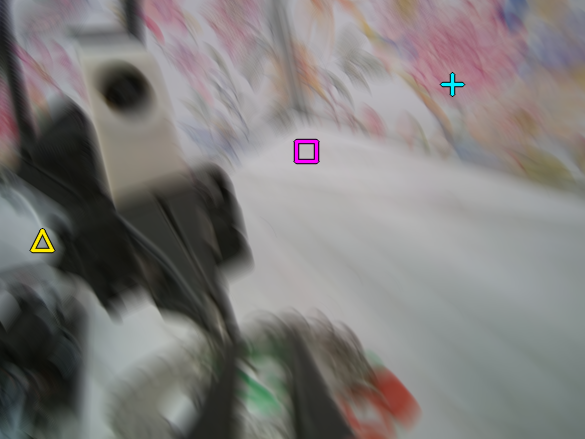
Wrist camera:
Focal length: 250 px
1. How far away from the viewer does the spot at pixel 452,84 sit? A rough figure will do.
18 in.
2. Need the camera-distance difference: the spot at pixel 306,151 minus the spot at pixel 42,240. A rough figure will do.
18 in.
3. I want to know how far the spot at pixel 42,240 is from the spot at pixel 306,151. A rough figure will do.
21 in.
